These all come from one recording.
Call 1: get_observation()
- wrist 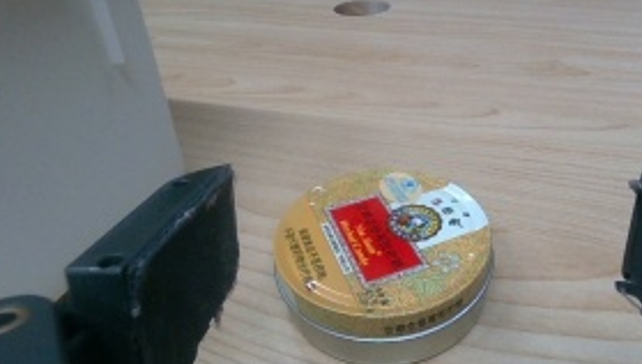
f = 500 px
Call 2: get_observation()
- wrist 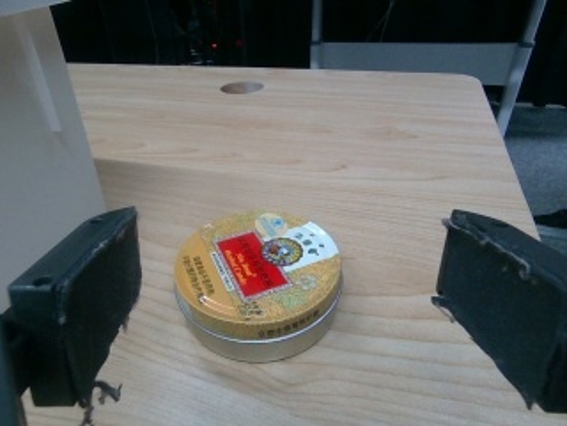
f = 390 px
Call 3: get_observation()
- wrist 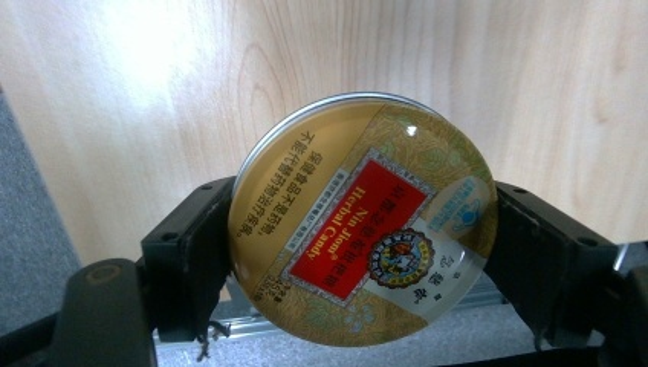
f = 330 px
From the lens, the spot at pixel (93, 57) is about 168 mm away.
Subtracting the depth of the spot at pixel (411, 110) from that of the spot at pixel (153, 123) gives 111 mm.
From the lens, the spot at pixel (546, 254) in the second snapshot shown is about 75 mm away.
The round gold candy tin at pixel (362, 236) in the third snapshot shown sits 81 mm from the camera.
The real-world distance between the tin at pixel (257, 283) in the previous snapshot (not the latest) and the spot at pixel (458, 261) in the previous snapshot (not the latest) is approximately 82 mm.
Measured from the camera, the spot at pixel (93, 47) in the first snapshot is 169 mm away.
